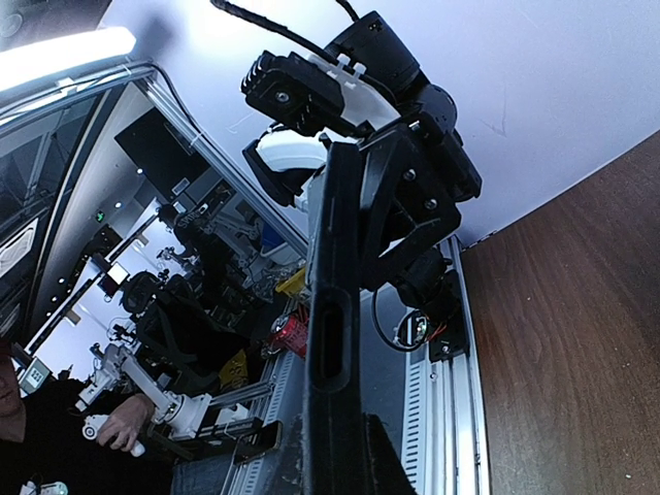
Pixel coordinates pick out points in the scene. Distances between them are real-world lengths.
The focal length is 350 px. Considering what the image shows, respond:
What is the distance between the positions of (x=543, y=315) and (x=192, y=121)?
75.3 centimetres

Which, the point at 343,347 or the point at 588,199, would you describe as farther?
the point at 588,199

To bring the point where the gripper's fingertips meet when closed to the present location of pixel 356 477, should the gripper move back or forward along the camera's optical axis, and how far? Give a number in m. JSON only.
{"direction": "back", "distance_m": 0.035}

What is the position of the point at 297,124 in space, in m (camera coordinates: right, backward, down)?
(-0.021, -0.190, -0.068)

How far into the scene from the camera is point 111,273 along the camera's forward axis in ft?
10.142

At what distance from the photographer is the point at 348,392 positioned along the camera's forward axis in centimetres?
6.9

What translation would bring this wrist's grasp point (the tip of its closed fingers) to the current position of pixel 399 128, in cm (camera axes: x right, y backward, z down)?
(3.2, -8.1, -11.5)

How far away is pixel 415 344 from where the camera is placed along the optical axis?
0.567m

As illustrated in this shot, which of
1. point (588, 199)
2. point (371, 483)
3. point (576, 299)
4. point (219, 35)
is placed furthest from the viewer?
point (219, 35)

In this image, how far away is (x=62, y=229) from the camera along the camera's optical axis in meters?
3.728

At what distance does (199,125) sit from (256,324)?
113.55 inches

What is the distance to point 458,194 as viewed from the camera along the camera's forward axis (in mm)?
206

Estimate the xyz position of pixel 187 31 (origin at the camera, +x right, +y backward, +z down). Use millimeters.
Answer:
(-295, -567, -426)

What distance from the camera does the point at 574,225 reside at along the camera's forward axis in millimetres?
500

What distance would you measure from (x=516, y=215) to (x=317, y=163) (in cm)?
47.9

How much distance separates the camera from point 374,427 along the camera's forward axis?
0.249ft

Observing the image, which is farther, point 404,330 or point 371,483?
point 404,330

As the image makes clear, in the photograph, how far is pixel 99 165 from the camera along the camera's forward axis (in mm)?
3704

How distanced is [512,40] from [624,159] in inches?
12.13

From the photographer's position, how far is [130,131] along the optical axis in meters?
0.713

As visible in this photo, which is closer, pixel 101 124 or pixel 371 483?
pixel 371 483

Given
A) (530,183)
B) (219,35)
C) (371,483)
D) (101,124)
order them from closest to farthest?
(371,483) → (219,35) → (530,183) → (101,124)

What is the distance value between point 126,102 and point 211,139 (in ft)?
12.080

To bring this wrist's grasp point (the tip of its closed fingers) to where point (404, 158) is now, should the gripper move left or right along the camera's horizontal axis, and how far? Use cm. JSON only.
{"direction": "right", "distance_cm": 3.4}

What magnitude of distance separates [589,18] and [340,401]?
29.19 inches

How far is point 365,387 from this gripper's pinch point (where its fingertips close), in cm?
54.4

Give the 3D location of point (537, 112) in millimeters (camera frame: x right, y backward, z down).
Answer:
(383, -554, -249)
